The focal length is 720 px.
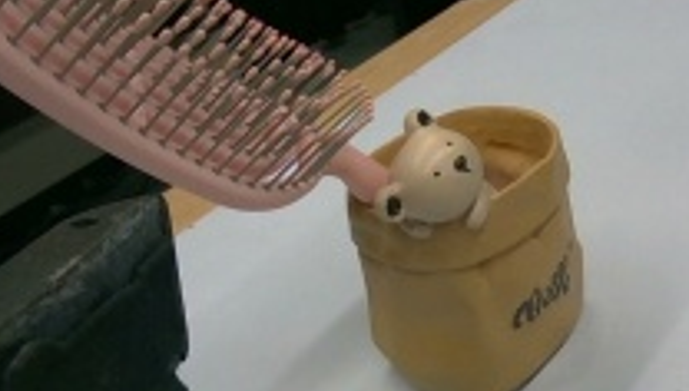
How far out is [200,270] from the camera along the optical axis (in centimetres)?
38.3

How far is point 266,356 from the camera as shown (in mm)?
308

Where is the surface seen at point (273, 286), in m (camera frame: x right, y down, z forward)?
(-0.033, 0.044, 0.351)

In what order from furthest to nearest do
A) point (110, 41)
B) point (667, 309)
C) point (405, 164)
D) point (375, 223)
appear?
point (667, 309) → point (375, 223) → point (405, 164) → point (110, 41)

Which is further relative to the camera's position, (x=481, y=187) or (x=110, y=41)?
(x=481, y=187)

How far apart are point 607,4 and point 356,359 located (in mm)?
384

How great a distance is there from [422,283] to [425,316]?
0.01 metres

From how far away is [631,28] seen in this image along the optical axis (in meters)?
0.49

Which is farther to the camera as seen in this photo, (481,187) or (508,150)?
(508,150)

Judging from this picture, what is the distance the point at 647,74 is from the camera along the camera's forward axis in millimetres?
424

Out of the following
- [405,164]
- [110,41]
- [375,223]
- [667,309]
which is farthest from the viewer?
[667,309]

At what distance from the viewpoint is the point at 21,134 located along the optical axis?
1.67 meters

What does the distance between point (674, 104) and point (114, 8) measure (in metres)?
0.32

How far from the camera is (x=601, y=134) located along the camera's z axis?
38.1 cm

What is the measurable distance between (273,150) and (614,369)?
0.14m

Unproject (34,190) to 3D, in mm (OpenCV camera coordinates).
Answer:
(-669, -4, 1699)

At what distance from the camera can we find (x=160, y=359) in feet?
0.30

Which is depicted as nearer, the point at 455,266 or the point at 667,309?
the point at 455,266

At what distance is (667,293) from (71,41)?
0.22 meters

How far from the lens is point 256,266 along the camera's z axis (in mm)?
371

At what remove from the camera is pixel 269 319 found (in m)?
0.33

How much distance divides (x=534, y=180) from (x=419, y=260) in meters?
0.04

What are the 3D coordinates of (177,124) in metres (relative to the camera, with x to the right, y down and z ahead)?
(-0.036, -0.015, 0.168)
